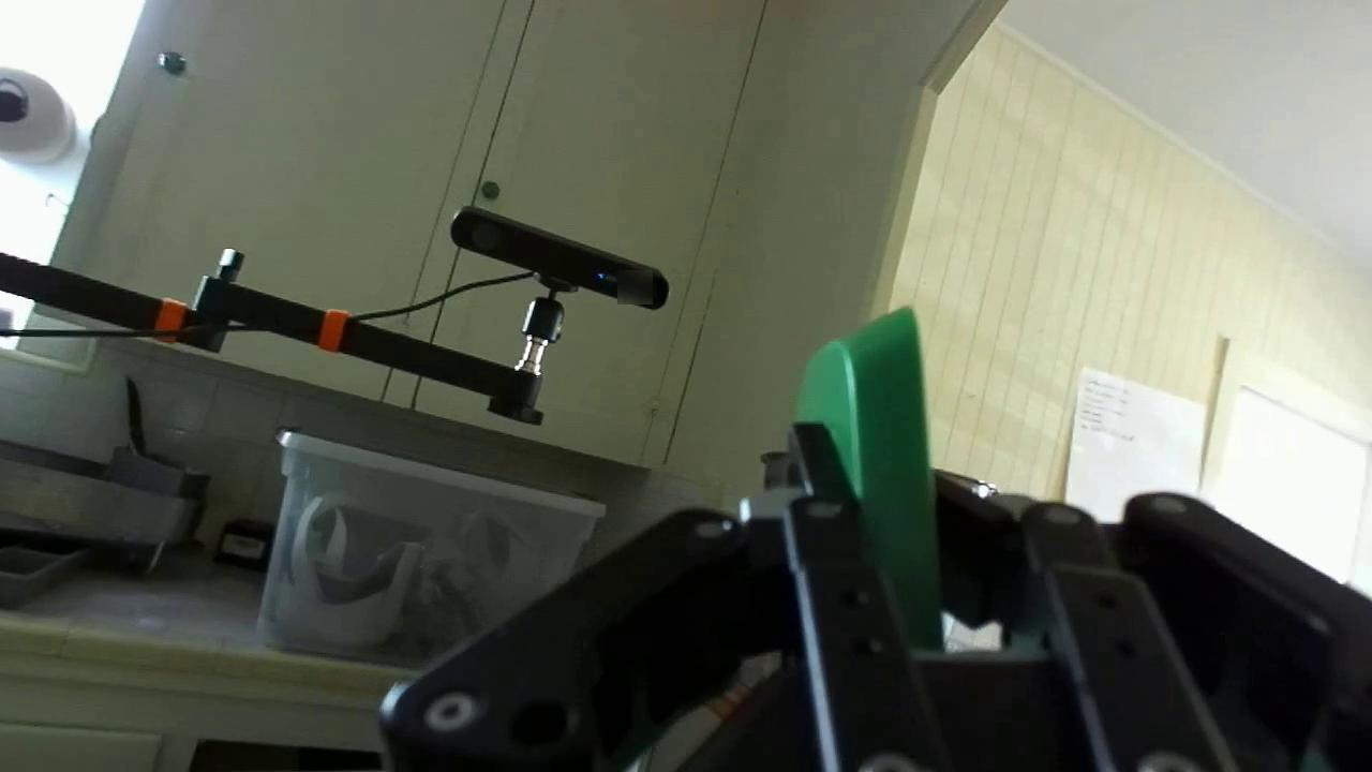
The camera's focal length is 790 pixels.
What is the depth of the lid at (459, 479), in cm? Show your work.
Real size ≈ 43.3 cm
Edges: (277, 437), (602, 512)
Size in pixels = sqrt((602 - 277)^2 + (512 - 437)^2) = 334 px
Depth = focal length * real size / size in pixels = 790 * 43.3 / 334 = 102.4 cm
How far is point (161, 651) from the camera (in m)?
0.920
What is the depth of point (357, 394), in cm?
127.3
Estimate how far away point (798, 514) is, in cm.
12.6
